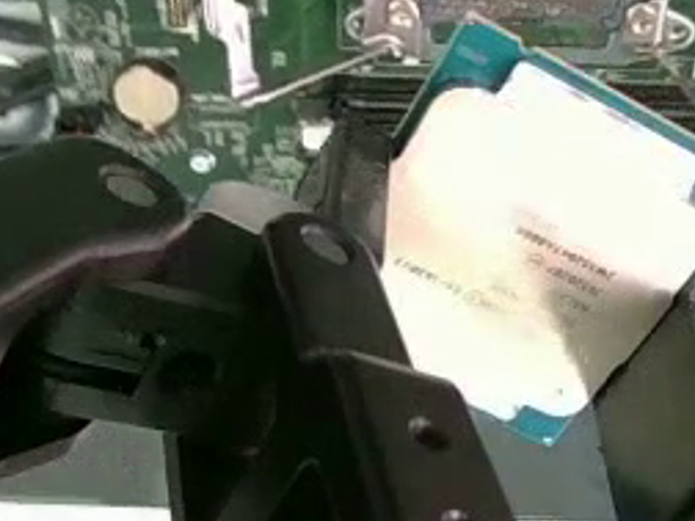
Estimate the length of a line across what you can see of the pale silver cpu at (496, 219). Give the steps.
Physical size ≈ 4.3 cm
Edges: (393, 160), (660, 314)
Size in pixels = √((660 - 393)² + (314 - 160)²) = 308 px
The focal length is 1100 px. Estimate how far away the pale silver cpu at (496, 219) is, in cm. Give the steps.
Distance = focal length · physical size / size in pixels = 1100 · 4.3 / 308 = 15.4 cm
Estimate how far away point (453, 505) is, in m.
0.080
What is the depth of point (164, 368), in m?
0.105
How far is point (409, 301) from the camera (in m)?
0.150
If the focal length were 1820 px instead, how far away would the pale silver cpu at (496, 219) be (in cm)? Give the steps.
Distance = focal length · physical size / size in pixels = 1820 · 4.3 / 308 = 25.4 cm
